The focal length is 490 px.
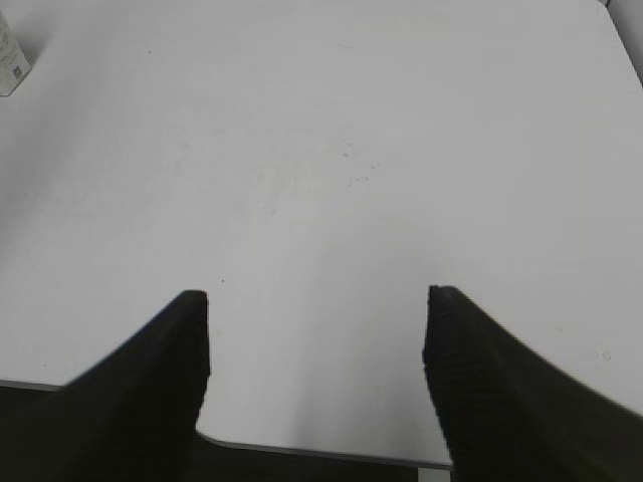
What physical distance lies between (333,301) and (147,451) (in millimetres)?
302

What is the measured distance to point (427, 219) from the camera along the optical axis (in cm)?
42.9

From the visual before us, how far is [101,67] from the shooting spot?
552 millimetres

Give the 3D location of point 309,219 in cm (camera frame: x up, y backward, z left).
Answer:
(0.3, -42.8, 1.2)

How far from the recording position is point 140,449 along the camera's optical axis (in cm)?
7.8

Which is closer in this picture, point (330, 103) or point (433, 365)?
point (433, 365)

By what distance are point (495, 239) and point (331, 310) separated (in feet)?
0.508

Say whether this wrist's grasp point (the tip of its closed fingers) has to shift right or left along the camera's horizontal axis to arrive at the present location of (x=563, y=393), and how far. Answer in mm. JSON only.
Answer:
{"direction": "right", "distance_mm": 37}

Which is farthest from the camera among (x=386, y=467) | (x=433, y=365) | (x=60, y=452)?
(x=386, y=467)

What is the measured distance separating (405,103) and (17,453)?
50.0 cm

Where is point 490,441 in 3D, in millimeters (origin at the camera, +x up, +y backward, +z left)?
(-37, -83, -28)

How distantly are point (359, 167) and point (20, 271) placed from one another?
29.7cm

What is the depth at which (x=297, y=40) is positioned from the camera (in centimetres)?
58.5

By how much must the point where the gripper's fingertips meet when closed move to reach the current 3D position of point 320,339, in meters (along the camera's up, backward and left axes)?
(-0.061, -0.241, 0.001)

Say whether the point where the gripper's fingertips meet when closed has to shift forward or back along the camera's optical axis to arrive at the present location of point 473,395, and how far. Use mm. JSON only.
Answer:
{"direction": "back", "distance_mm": 31}

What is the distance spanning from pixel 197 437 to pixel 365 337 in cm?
13.2

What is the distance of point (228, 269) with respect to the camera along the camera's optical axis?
0.398 metres

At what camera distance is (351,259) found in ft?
1.325

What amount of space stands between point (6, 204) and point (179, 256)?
168 millimetres

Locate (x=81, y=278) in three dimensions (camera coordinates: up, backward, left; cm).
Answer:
(-4.4, -39.1, 19.1)

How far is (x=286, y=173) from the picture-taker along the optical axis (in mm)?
461

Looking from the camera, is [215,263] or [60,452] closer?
[60,452]

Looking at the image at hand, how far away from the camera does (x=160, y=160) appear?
46.9cm

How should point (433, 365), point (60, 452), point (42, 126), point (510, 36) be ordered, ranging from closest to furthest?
point (60, 452)
point (433, 365)
point (42, 126)
point (510, 36)

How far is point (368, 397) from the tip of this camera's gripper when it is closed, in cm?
23.9

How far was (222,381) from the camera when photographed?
0.344 meters

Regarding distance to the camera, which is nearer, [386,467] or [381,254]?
[386,467]
